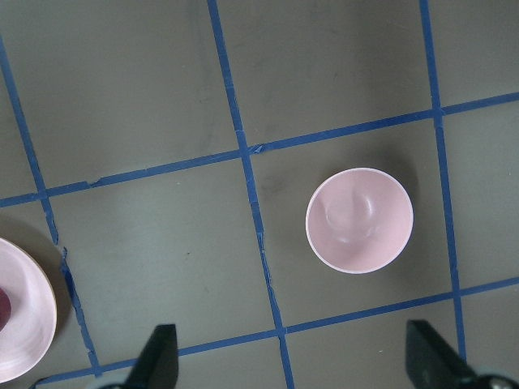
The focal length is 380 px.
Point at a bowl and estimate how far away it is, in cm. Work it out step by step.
Position in the image: (360, 220)
Edge pixels: (306, 220), (413, 220)
Size in pixels = 413 - 306 = 107 px
Actual size ≈ 11.8 cm
Depth = focal length · actual size / size in pixels = 380 · 11.8 / 107 = 41.9 cm
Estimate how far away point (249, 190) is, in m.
0.46
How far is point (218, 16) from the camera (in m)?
0.42
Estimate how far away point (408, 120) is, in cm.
45.0
